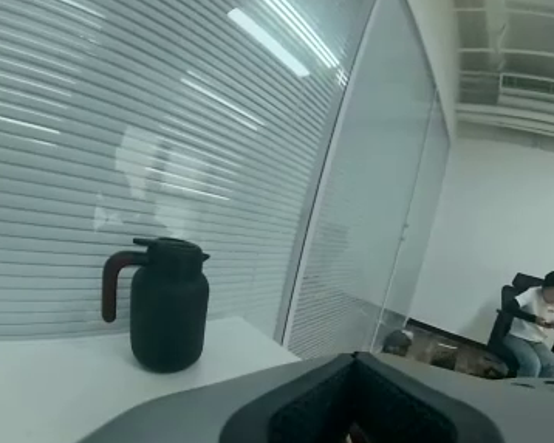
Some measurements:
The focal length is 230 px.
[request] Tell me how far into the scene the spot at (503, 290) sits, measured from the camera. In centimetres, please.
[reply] About 144.1 cm.
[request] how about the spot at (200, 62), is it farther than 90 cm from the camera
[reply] Nope.
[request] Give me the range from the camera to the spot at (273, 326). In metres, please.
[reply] The spot at (273, 326) sits about 0.777 m away.
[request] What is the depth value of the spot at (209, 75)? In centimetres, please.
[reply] It's 48.1 cm away.
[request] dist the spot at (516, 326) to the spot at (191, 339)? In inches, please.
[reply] Around 82.1 in, point to point.
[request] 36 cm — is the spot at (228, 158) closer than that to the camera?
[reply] Nope.
